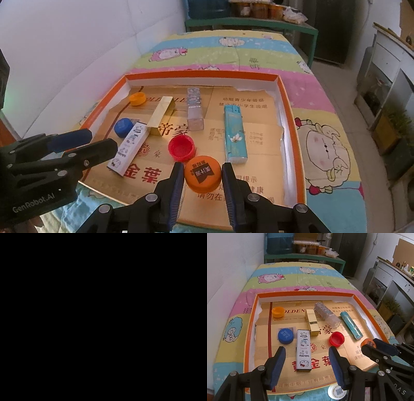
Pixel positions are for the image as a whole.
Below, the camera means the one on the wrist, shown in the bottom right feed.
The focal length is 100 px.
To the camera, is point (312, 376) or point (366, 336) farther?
point (366, 336)

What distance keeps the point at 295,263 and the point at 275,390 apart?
66.2cm

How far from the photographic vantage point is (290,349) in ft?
0.572

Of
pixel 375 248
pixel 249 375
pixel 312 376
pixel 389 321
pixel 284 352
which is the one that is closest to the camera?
pixel 249 375

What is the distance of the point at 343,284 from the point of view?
17.22 inches

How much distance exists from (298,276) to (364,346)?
15.07 inches

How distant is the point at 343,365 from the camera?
80mm

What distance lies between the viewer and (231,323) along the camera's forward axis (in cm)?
19.2

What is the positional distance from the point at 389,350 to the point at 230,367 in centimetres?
28.9

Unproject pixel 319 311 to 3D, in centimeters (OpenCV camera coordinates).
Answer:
(2.3, -1.3, 24.7)

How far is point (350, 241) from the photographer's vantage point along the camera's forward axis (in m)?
1.439

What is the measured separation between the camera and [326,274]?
498mm

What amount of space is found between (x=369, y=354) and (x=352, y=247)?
2.183 m

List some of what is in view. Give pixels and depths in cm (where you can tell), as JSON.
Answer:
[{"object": "red cap", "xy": [337, 338], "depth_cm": 20.1}, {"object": "yellow-orange cap", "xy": [278, 312], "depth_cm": 22.3}, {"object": "blue cap", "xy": [285, 336], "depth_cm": 17.6}, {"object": "gold box", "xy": [312, 322], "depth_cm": 20.4}, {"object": "clear glitter lighter", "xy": [326, 315]}, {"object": "teal lighter", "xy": [351, 325], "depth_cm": 22.9}]

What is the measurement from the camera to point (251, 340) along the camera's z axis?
16.0 centimetres

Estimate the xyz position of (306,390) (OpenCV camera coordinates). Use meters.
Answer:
(-0.006, 0.102, 0.112)

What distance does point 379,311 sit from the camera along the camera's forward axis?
1.157 m

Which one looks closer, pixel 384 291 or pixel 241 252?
pixel 241 252
